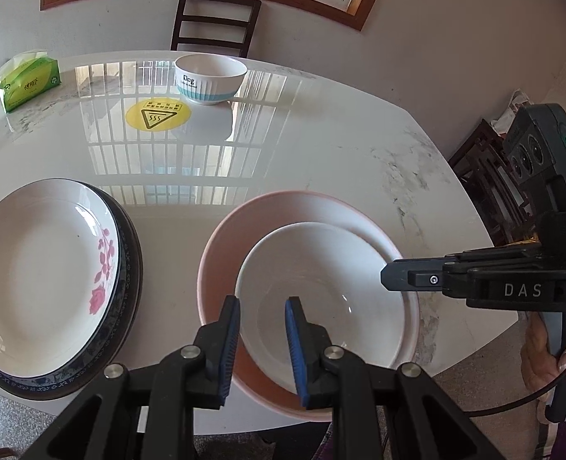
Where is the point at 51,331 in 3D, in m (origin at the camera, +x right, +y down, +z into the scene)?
(-0.187, 0.083, 0.132)

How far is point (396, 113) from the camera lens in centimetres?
70.4

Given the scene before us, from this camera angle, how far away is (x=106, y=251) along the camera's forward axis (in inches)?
6.96

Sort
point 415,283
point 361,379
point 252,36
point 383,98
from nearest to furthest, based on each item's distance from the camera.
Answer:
1. point 361,379
2. point 415,283
3. point 252,36
4. point 383,98

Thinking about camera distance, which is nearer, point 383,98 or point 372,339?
point 372,339

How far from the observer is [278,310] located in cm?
19.5

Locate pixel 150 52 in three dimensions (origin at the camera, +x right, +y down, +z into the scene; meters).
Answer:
(-0.336, -0.471, 0.484)

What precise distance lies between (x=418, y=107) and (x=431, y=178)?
1356 millimetres

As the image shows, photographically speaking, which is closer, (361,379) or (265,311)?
(361,379)

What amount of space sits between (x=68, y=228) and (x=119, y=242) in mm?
80

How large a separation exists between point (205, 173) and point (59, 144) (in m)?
0.237

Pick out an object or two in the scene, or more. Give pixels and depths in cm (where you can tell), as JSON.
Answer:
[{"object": "rose-patterned plate", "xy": [40, 276]}, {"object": "white marble table", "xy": [307, 147], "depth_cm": 39.8}, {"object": "blue-banded bowl", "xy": [210, 78], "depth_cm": 32.1}, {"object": "dark blue plate", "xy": [133, 263], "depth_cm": 17.5}, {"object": "green tissue pack", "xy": [28, 82]}, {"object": "larger pink bowl", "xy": [223, 238]}]

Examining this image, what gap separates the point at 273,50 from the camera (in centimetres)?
105.0

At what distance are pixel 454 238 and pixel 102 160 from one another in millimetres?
588

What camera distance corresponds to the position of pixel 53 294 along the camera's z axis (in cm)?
15.1

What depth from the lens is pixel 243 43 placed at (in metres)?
0.952

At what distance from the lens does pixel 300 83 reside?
570 mm

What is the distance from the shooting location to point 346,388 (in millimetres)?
61
